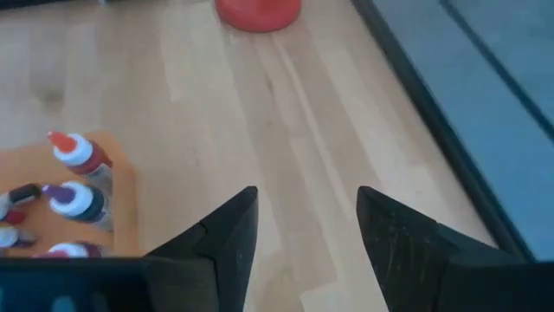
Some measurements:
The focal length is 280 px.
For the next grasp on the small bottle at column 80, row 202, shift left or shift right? left
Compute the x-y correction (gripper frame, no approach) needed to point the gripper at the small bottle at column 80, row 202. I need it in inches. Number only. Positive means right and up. (-7.1, -2.6)
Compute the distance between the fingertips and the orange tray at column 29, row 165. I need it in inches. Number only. 13.5
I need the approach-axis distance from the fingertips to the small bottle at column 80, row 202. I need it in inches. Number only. 4.5
